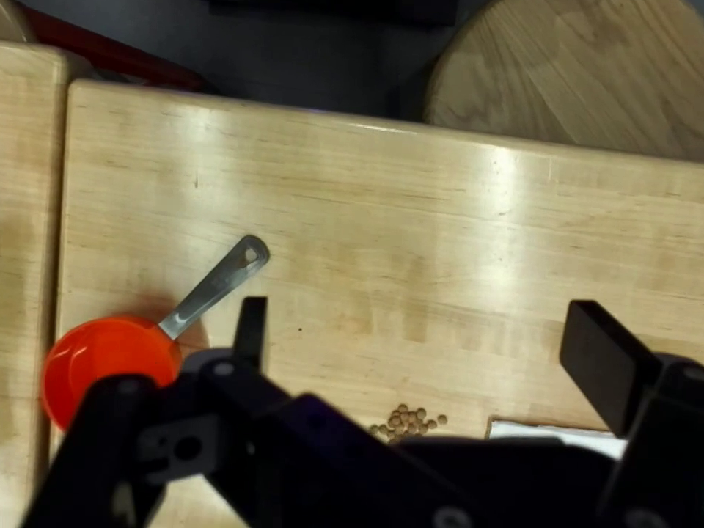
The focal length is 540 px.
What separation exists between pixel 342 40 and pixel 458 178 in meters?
0.903

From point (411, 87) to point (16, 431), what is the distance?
97.6 centimetres

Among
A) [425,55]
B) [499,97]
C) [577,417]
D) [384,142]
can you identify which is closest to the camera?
[384,142]

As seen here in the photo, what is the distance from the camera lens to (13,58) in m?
0.301

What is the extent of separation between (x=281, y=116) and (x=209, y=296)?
0.365 feet

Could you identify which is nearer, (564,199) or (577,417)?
(564,199)

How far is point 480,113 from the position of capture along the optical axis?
0.585 metres

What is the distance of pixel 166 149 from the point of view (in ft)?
1.014

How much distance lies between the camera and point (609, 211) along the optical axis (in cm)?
31.3

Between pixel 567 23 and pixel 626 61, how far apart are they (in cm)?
7.3

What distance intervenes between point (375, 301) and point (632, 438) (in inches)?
9.32

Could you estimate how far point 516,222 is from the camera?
12.41 inches

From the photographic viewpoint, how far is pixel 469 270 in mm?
321

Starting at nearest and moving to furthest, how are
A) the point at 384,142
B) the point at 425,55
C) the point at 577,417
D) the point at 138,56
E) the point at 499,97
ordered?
the point at 384,142
the point at 577,417
the point at 499,97
the point at 138,56
the point at 425,55

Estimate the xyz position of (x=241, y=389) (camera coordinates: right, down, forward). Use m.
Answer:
(-0.022, 0.025, 0.107)

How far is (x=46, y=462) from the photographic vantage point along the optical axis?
35.7cm

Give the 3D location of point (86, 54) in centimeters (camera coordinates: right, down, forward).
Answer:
(-36.6, -28.9, 72.5)

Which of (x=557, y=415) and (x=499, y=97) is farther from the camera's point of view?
(x=499, y=97)

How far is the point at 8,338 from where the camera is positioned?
0.333m

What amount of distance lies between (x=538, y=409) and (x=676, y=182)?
0.498ft

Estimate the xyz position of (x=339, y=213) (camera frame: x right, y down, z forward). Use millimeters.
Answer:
(-8, -30, 316)

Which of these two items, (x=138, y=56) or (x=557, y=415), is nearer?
(x=557, y=415)

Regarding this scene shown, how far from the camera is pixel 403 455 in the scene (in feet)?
0.275
